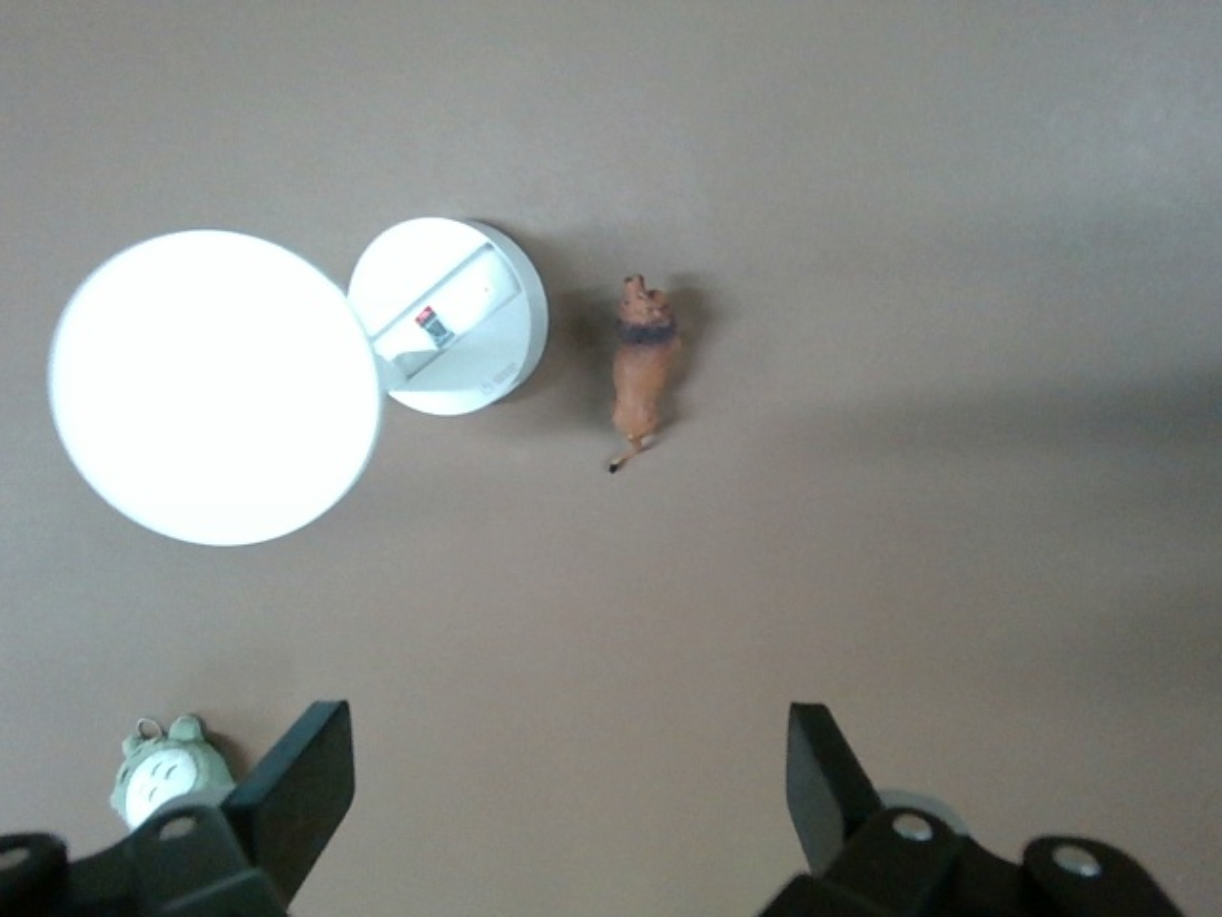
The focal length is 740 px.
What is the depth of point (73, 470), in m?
0.58
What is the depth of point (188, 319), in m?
0.27
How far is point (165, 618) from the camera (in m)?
0.60
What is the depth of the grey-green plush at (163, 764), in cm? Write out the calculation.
True size: about 8.5 cm
Edge pixels: (115, 781), (214, 747)
Size in pixels = sqrt((214 - 115)^2 + (781 - 747)^2) = 105 px
Distance from the camera = focal length * true size / size in pixels = 740 * 8.5 / 105 = 59.9 cm
